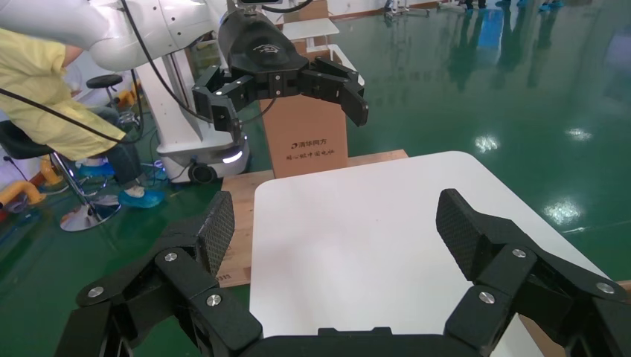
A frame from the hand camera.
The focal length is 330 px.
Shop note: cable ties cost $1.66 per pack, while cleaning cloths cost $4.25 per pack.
(1) camera to the point at (616, 228) distance pls
I need it in cm. Digits only.
Solution: 137.5
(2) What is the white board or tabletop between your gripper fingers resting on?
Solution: brown cardboard
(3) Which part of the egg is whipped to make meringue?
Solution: the egg white
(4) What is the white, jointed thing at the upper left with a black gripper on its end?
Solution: a robot arm
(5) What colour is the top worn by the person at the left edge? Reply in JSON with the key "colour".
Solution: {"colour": "yellow"}
(6) Give the depth of the cardboard carton at (306, 140) relative to the camera. I need it in cm. Digits only.
Solution: 131.6
(7) Hey, which is nearer the camera, the point at (289, 244) or the point at (183, 286)?
Solution: point at (183, 286)
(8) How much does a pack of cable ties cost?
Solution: $1.66
